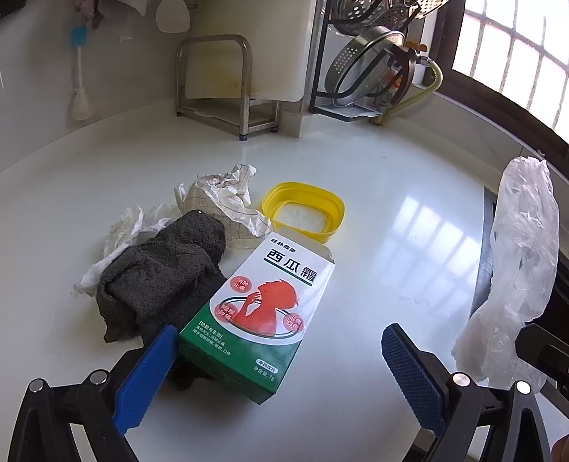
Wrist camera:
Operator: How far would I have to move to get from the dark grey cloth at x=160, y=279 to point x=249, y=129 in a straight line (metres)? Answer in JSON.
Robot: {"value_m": 0.310}
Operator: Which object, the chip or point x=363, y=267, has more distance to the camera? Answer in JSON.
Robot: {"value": null}
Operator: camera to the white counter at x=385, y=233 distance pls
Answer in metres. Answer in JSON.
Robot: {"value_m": 0.246}
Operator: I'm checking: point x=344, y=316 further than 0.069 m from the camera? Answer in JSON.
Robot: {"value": true}
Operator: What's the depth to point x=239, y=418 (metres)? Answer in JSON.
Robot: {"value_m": 0.108}
